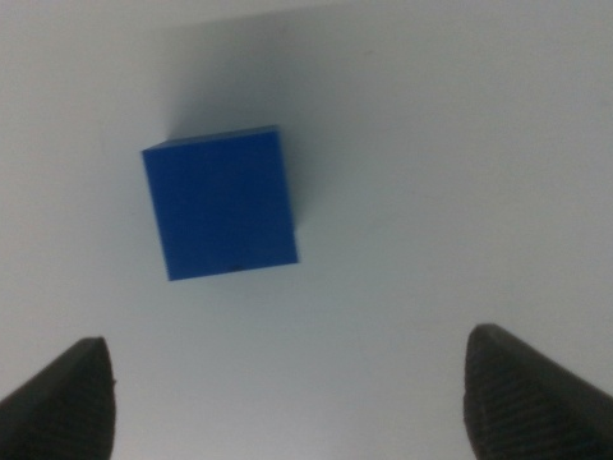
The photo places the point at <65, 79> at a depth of 9.5 inches.
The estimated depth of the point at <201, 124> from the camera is 9.8 inches.
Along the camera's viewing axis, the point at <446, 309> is 10.7 inches out.
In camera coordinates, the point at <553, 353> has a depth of 11.0 inches.
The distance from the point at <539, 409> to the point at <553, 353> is 8.1 inches.
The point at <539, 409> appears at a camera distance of 3.6 inches.
